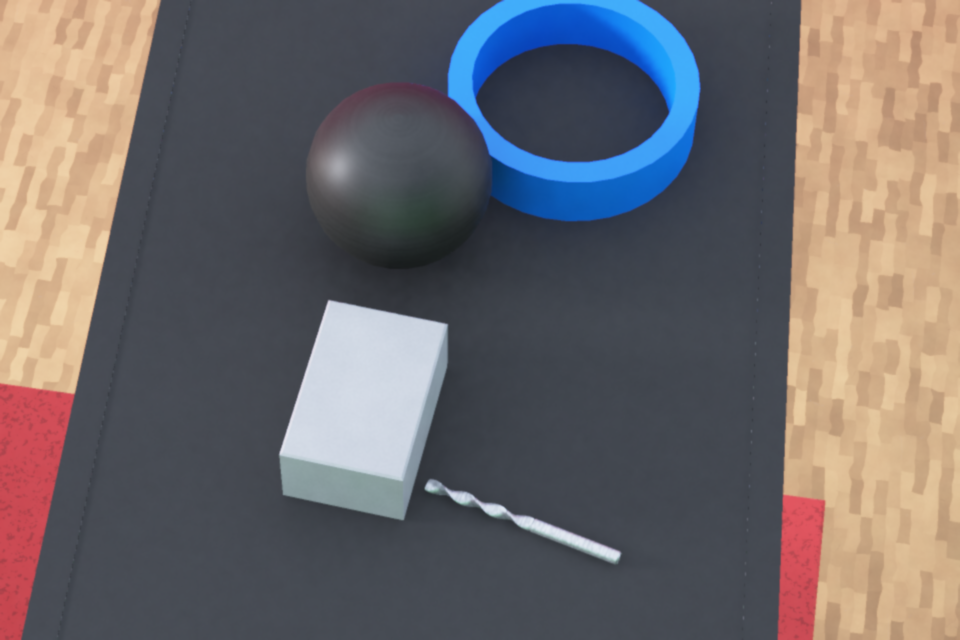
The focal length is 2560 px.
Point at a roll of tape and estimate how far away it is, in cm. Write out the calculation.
Pixel: (601, 30)
Edges: (465, 110), (696, 110)
Apparent size = 696 - 465 = 231 px
Real size: about 8.5 cm
Depth = focal length * real size / apparent size = 2560 * 8.5 / 231 = 94.2 cm
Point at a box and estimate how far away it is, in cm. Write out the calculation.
Pixel: (364, 410)
Edges: (336, 505), (390, 313)
Apparent size = sqrt((390 - 336)^2 + (505 - 313)^2) = 199 px
Real size: about 7.0 cm
Depth = focal length * real size / apparent size = 2560 * 7.0 / 199 = 90.1 cm
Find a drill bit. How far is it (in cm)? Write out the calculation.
Pixel: (529, 524)
Edges: (427, 484), (619, 558)
Apparent size = sqrt((619 - 427)^2 + (558 - 484)^2) = 206 px
Real size: about 7.1 cm
Depth = focal length * real size / apparent size = 2560 * 7.1 / 206 = 88.2 cm
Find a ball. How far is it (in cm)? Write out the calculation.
Pixel: (399, 175)
Edges: (399, 82), (399, 268)
Apparent size = 268 - 82 = 186 px
Real size: about 6.5 cm
Depth = focal length * real size / apparent size = 2560 * 6.5 / 186 = 89.5 cm
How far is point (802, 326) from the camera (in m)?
2.722
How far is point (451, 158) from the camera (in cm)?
88.9
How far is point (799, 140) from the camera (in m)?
2.859
